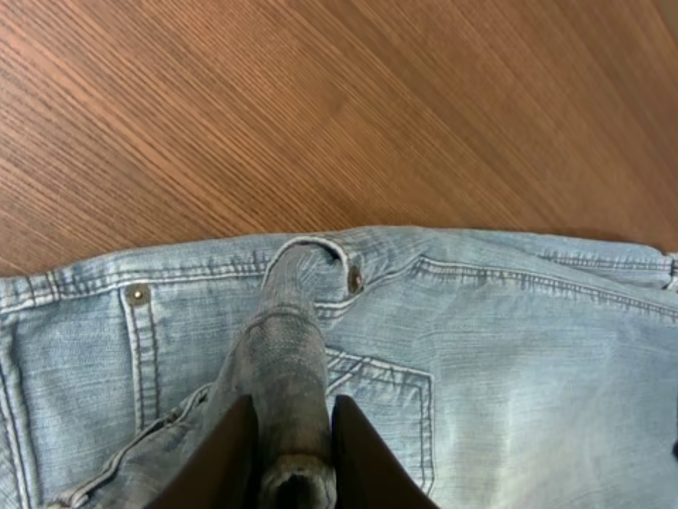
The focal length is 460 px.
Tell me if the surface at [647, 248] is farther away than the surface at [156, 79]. Yes
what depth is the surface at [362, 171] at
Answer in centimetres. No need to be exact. 25
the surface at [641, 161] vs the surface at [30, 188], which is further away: surface at [641, 161]
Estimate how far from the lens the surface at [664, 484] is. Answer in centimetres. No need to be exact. 41
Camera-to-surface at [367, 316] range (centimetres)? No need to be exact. 26
